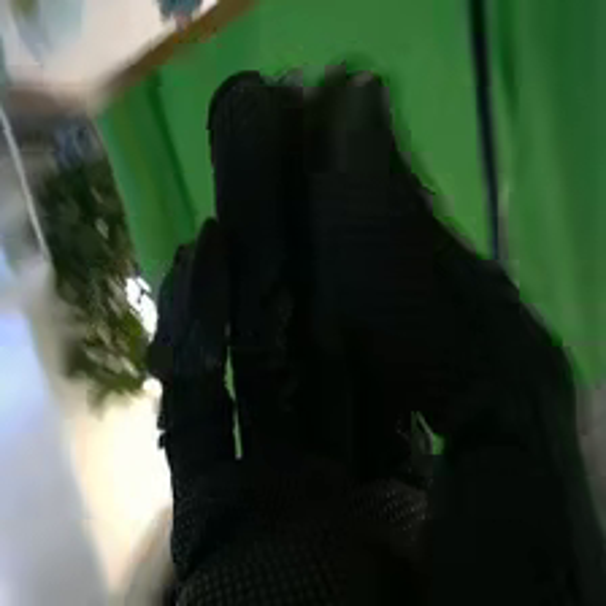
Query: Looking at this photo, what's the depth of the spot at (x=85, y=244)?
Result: around 8.3 ft
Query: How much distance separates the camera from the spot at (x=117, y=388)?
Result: around 8.9 ft
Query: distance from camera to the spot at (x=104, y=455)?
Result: around 8.7 ft
